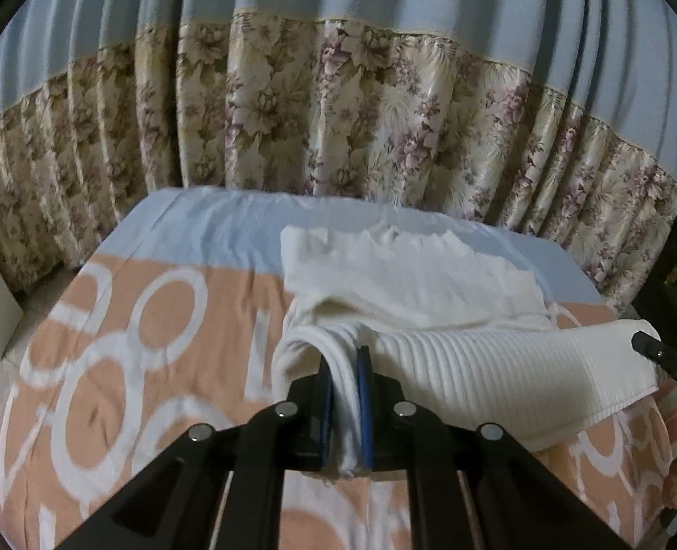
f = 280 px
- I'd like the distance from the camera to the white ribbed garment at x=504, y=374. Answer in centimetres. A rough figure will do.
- 12 cm
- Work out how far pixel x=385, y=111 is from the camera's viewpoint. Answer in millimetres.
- 640 mm
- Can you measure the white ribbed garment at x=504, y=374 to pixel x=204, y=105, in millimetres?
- 807 mm
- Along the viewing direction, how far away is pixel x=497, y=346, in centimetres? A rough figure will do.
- 13 cm
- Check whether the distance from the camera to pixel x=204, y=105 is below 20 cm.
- nope
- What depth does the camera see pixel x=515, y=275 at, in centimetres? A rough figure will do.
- 43 cm
